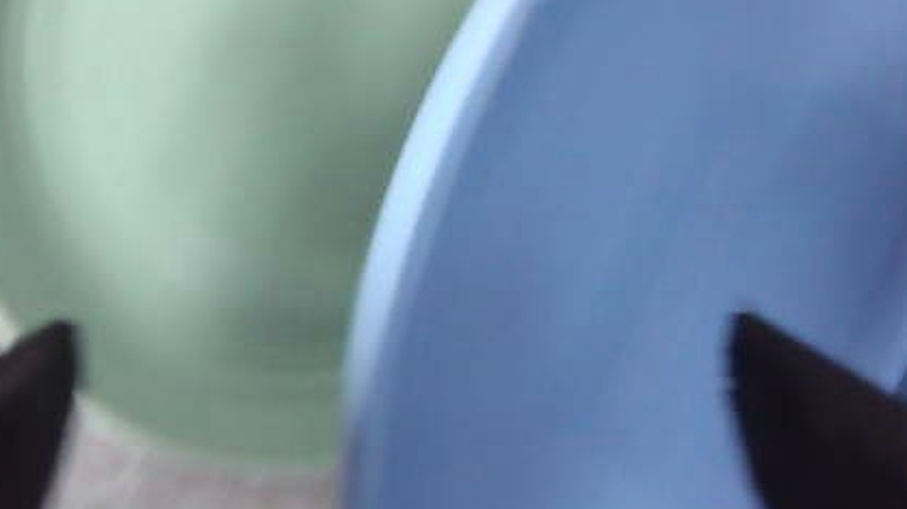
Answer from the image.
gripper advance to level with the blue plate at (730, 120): 4.0 cm
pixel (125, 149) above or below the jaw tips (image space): Above
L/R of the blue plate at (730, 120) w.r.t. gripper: Right
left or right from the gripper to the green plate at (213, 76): Left
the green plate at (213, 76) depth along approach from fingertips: 11.7 cm
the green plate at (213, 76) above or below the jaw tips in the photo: Above
